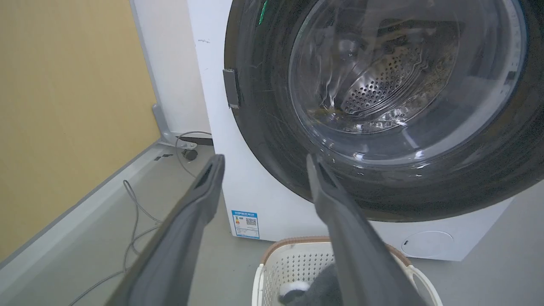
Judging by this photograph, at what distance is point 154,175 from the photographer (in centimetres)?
94.3

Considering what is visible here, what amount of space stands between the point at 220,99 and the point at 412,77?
0.341 metres

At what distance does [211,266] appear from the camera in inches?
22.60

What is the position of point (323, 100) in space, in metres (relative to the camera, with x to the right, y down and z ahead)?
(0.102, -0.090, 0.395)

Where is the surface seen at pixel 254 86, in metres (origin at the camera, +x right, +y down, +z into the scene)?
(-0.024, -0.098, 0.336)

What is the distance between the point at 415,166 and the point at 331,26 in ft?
0.922

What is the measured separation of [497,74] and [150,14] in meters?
1.079

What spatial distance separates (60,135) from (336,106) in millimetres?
810

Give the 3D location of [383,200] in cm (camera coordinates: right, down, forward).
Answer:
(21.7, 10.2, 39.2)

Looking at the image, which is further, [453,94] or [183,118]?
[183,118]

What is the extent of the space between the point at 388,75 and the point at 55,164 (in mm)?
925

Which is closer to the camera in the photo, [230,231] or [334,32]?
[334,32]

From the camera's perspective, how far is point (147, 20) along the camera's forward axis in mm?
838

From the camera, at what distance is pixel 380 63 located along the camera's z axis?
35.0cm

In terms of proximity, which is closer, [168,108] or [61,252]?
[61,252]

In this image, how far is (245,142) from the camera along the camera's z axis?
42.2 centimetres

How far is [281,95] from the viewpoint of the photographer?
362 millimetres

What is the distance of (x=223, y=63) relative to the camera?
344 millimetres

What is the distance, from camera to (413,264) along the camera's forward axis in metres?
0.538

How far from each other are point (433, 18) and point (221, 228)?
72.0 cm

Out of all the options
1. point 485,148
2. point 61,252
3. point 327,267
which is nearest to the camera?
point 485,148

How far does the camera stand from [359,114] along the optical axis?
0.402m

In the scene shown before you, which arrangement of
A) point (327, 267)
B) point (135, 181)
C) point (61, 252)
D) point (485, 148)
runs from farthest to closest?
point (135, 181) > point (61, 252) > point (327, 267) > point (485, 148)
